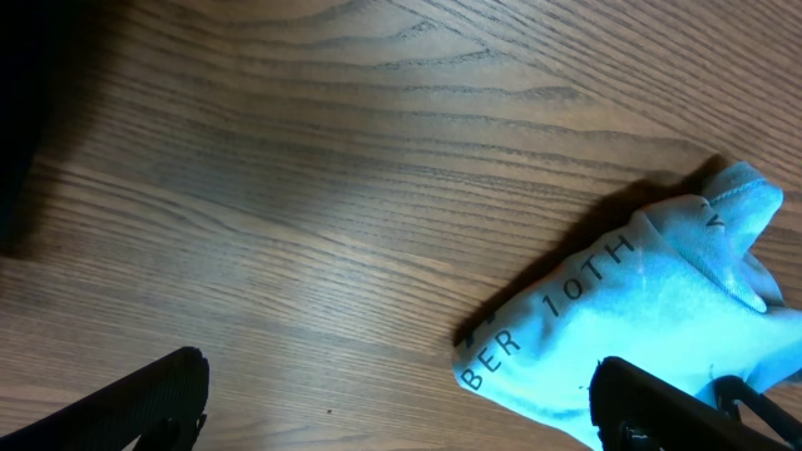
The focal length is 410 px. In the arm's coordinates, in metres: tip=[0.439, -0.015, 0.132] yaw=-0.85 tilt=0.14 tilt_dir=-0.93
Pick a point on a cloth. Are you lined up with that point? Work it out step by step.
Cloth: pixel (664, 298)
Going straight down, the gripper lands at: (366, 173)
Gap right in the image ≈ 0.168 m
Gap up in the image ≈ -0.066 m
Image right, in the arm's axes = (cos(yaw), sin(yaw)) = (cos(-0.85), sin(-0.85)) = (0.660, -0.751)
Image up, in the arm's axes = (-sin(yaw), cos(yaw)) = (0.751, 0.660)
Move = gap right × image right + gap up × image up = 0.168 × (0.660, -0.751) + (-0.066) × (0.751, 0.660) = (0.061, -0.170) m
New position = tip + move = (0.439, -0.015) + (0.061, -0.170) = (0.500, -0.185) m
Distance to move = √(0.061² + (-0.170)²) = 0.181 m
Lined up (within 0.02 m)? 0.181 ≥ 0.02, so no
